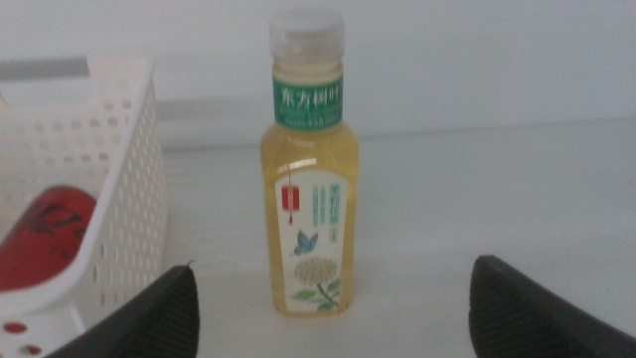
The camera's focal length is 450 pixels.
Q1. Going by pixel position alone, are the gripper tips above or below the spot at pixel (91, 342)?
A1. above

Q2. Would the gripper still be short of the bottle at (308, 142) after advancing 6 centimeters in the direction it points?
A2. yes

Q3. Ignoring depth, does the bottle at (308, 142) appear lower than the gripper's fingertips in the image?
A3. no

